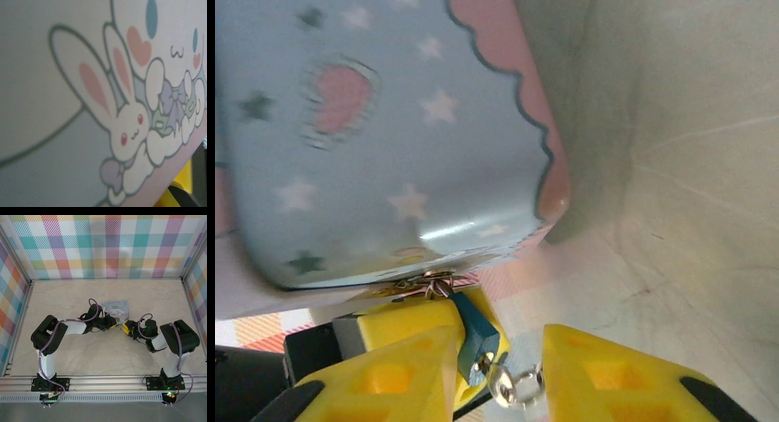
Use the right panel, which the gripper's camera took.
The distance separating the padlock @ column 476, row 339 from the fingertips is 3.0 cm.
